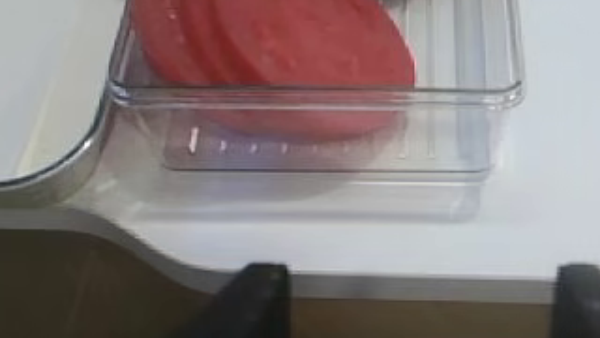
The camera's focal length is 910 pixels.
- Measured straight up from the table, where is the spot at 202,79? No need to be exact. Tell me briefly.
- Relative to the table, the height of the spot at 202,79 is 4 cm.
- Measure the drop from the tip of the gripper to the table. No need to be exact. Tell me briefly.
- The tool tip's height over the table is 16 cm.
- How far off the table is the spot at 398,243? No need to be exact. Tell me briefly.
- Relative to the table, the height of the spot at 398,243 is 0 cm.
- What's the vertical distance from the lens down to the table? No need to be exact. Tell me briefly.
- The lens's height over the table is 27 cm.
